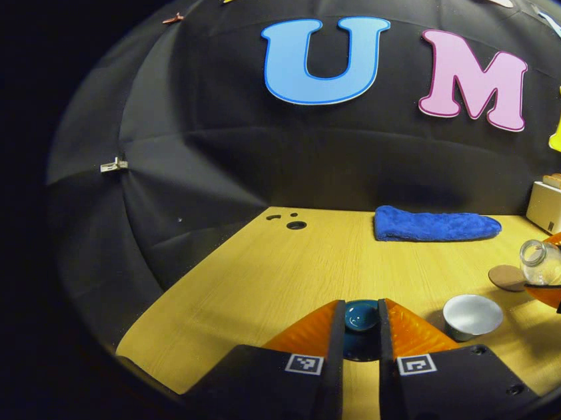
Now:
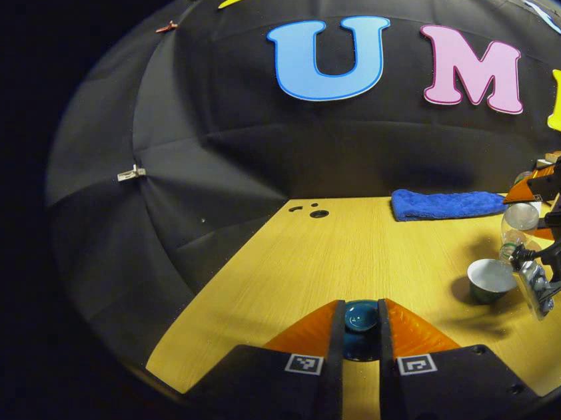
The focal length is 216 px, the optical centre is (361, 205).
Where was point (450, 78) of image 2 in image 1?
[449, 89]
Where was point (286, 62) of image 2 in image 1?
[276, 61]
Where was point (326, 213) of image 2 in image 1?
[304, 225]
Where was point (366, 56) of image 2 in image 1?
[360, 60]
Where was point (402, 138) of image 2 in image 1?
[391, 150]
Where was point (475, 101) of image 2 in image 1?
[474, 115]
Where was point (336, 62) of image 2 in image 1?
[327, 64]
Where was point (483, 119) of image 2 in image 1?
[480, 135]
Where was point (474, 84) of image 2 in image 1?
[475, 97]
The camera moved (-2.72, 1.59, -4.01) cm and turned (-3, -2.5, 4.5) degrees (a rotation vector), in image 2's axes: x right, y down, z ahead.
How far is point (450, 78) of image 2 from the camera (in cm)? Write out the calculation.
Same point in image 1: (449, 89)
Lens distortion: too large to triangulate
Estimated depth ≈ 46.0 cm
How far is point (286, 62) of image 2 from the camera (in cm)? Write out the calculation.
Same point in image 1: (276, 61)
Lens distortion: too large to triangulate
Estimated depth ≈ 41.8 cm
